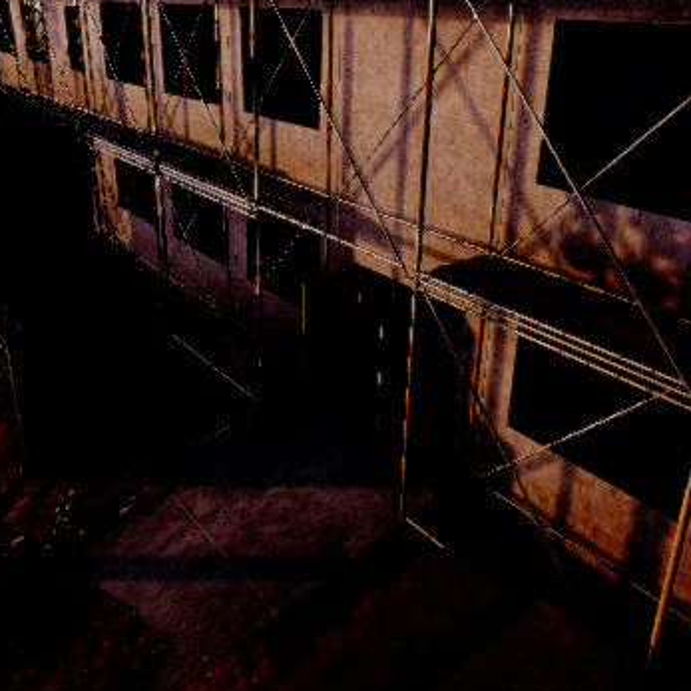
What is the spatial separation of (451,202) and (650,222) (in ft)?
11.1

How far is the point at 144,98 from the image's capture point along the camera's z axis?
58.7ft

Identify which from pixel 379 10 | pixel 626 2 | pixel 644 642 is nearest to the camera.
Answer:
pixel 626 2

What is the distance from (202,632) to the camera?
9.06m

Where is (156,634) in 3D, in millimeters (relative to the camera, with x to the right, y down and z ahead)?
(-2262, 3530, 9109)

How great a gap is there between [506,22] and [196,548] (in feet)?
28.8

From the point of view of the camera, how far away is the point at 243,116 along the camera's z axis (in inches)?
554

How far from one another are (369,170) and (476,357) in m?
3.93

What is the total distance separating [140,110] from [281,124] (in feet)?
23.6

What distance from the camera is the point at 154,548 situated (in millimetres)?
10345

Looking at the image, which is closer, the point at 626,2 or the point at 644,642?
the point at 626,2

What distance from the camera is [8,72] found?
27.5 metres

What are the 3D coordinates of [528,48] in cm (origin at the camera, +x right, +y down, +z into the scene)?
(250, -404, 792)

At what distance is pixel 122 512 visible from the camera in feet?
35.9

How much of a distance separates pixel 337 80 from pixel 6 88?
20.4 m

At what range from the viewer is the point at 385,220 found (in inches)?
444

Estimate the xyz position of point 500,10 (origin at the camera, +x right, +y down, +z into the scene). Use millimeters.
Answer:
(2161, -4657, 8074)

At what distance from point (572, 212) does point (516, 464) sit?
171 inches

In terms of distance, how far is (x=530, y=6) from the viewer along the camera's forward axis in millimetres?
7695

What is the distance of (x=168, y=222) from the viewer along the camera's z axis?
1874cm

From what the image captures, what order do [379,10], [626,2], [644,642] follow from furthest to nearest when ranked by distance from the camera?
[379,10] > [644,642] > [626,2]
